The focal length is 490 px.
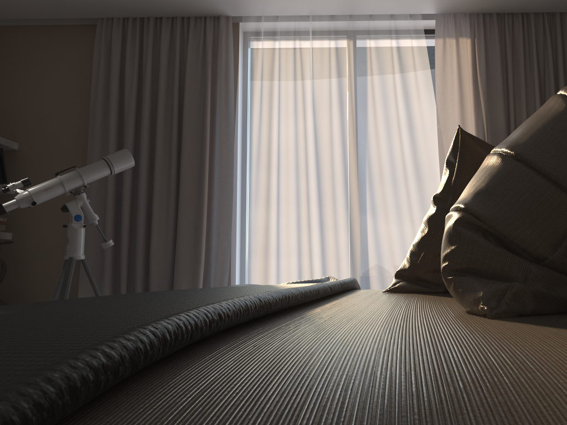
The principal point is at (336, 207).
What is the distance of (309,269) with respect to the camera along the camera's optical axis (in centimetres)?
333

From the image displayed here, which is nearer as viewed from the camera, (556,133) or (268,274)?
(556,133)

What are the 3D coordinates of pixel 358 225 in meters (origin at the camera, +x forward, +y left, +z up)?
(3.36, -0.15, -0.12)

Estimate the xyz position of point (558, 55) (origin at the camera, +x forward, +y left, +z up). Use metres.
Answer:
(3.49, -1.59, 1.09)

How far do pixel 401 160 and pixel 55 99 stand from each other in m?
2.57

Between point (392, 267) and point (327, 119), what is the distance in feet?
3.71

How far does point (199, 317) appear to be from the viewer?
0.43 m

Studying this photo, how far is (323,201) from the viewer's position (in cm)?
338

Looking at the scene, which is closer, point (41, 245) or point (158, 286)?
point (158, 286)

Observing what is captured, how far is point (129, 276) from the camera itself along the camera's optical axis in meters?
3.31

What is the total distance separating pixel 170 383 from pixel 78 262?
3.56 metres

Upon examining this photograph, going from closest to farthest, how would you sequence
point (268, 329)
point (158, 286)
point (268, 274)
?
point (268, 329) < point (158, 286) < point (268, 274)

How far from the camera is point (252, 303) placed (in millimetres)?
569

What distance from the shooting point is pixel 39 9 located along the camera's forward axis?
343 centimetres

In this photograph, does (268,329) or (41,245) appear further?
(41,245)

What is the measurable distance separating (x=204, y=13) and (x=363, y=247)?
6.66 feet

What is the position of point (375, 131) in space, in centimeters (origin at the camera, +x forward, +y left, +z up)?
(347, -28, 54)

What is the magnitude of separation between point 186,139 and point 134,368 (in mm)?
3222

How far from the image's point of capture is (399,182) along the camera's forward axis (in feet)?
11.2

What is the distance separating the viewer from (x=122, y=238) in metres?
3.27

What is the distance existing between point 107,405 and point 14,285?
150 inches

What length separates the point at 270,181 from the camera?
3.47 m

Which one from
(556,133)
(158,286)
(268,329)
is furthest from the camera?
(158,286)
